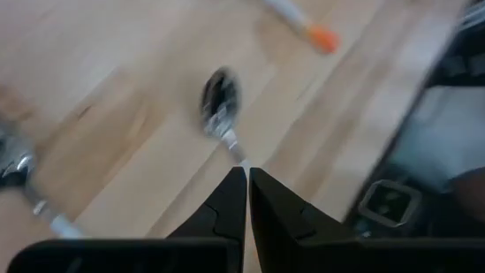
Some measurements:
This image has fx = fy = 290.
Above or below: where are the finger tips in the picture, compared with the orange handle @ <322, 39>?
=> below
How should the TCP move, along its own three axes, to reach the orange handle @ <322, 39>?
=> right 7.9 cm, up 4.4 cm, forward 17.0 cm
